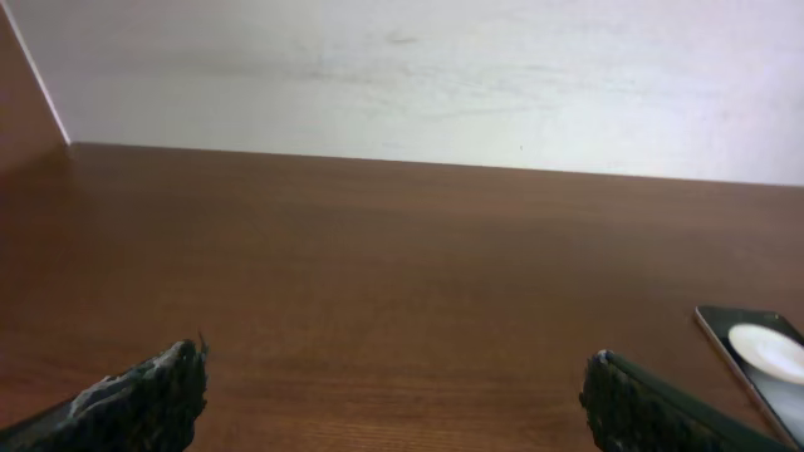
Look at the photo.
Is the gripper going to be short of the phone even after moving 7 cm in the direction it points? (yes/no) Answer: Yes
what's the in-plane offset to the phone from the tool tip's line
Use centimetres. Tell me briefly. Answer: Just 26.3 cm to the right and 15.7 cm down.
